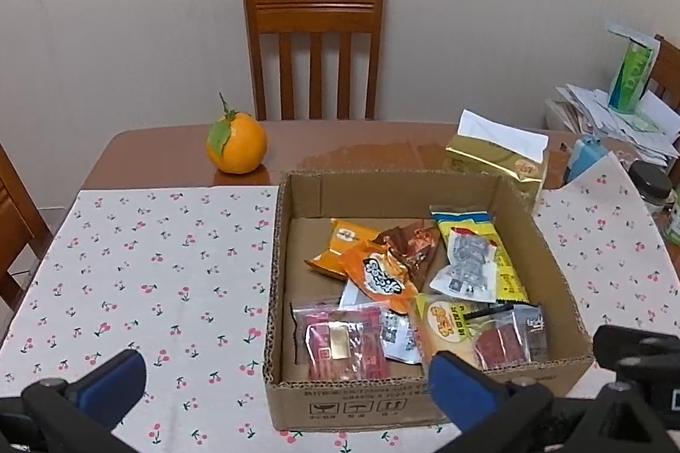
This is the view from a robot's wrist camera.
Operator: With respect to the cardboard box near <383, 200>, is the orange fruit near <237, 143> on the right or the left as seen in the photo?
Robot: left
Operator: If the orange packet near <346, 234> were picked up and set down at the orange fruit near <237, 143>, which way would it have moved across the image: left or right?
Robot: left
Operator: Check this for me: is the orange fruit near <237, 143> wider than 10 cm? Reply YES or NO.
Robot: NO
